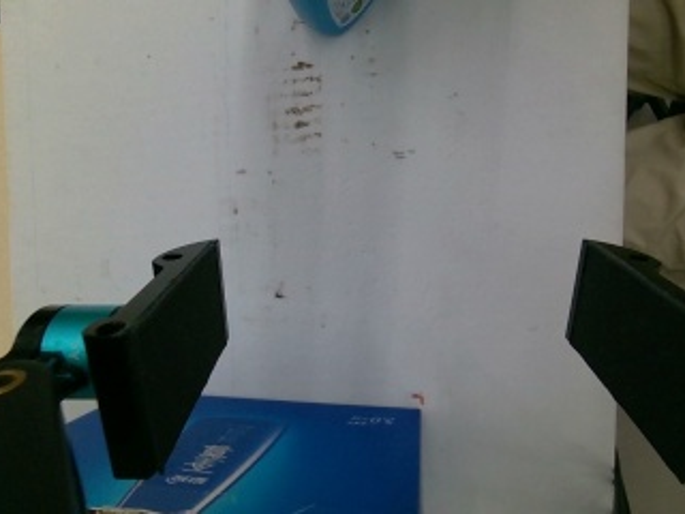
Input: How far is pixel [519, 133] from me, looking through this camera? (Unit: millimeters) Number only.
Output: 337
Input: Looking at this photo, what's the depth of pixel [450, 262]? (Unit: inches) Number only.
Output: 13.8
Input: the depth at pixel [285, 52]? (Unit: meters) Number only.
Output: 0.363
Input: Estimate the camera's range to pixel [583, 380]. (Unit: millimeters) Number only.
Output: 338
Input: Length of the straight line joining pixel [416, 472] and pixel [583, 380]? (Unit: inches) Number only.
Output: 6.0
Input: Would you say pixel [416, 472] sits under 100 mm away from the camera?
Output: No
